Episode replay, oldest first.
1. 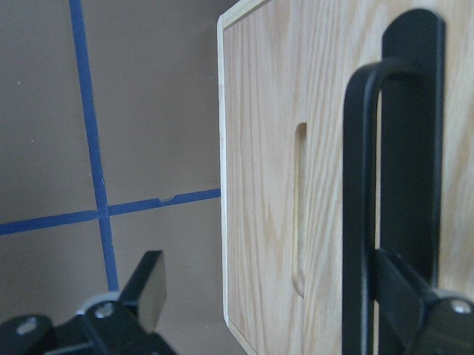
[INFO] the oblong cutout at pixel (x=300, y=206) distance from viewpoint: 24.6 cm
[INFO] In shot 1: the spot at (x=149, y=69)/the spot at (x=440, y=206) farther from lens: the spot at (x=149, y=69)
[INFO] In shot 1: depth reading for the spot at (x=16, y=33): 28.4 cm
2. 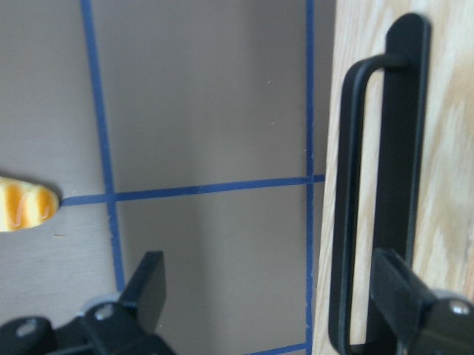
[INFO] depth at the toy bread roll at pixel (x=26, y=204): 34.1 cm
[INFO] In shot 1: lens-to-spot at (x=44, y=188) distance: 30.8 cm
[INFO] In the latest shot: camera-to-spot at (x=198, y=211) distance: 41.5 cm
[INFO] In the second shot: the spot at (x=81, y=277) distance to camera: 39.5 cm
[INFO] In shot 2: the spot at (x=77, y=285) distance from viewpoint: 39.5 cm
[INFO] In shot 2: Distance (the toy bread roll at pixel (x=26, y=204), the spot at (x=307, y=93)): 32.9 cm
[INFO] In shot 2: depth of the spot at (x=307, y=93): 42.2 cm
